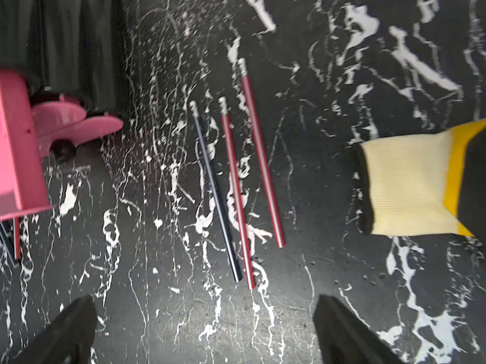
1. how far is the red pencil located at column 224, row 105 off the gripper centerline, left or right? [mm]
My estimate is 17 mm right.
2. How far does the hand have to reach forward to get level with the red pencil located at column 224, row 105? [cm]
The red pencil located at column 224, row 105 is 22.7 cm ahead.
